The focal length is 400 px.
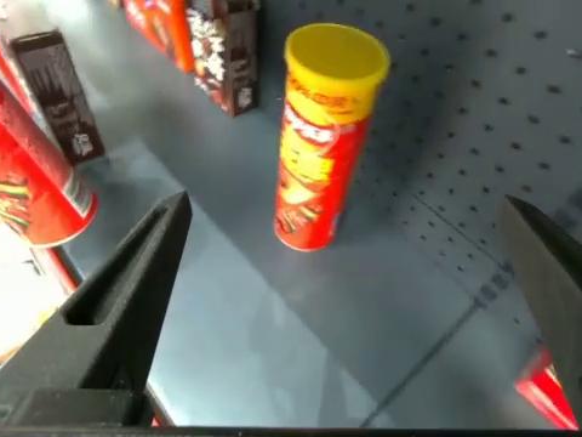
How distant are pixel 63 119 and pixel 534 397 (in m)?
0.523

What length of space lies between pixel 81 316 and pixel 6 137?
241 millimetres

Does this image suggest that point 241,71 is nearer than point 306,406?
No

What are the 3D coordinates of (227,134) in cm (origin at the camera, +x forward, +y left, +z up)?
(52.3, 8.1, 10.9)

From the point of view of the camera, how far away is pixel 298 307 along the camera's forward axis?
0.383 meters

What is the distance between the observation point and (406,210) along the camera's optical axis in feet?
1.390

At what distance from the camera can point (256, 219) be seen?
443 mm

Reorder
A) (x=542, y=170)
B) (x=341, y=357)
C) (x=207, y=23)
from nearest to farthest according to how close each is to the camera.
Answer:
(x=542, y=170)
(x=341, y=357)
(x=207, y=23)

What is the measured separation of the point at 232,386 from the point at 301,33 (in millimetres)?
282

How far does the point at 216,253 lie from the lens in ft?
1.362

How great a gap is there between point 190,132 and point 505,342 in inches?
17.20

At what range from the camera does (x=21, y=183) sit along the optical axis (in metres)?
0.284

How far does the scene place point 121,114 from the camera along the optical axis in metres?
0.526

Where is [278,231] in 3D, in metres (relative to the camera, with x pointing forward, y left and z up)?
(0.422, 0.012, -0.014)

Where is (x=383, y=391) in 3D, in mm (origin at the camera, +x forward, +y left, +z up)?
(342, -82, -152)

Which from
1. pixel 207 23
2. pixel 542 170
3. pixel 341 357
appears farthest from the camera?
pixel 207 23

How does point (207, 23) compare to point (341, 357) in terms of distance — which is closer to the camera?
point (341, 357)

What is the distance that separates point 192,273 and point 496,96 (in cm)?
31.1

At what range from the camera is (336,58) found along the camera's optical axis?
10.35 inches

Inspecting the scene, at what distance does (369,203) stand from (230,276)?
183mm

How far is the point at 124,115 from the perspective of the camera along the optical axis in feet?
1.722

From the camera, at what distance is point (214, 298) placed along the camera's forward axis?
1.260 feet

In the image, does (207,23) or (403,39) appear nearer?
(403,39)
